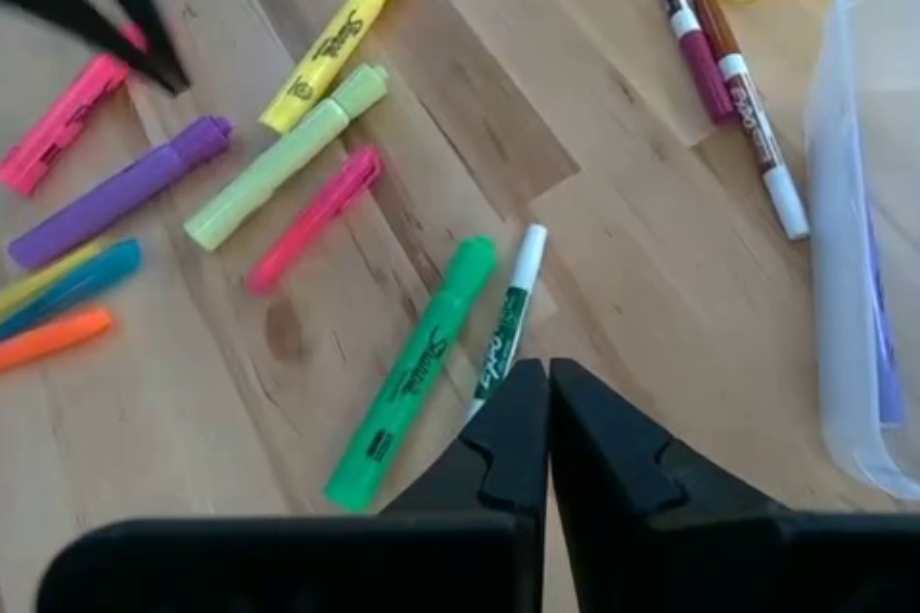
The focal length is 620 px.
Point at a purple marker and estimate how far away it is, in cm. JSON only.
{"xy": [108, 202], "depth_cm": 30.1}
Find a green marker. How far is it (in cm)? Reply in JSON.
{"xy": [351, 489], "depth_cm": 23.5}
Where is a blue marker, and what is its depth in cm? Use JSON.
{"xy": [91, 278], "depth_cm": 29.6}
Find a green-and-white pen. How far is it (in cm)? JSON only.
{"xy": [505, 343], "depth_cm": 25.0}
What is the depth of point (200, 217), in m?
0.29
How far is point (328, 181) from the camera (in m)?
0.29
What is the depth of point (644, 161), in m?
0.28
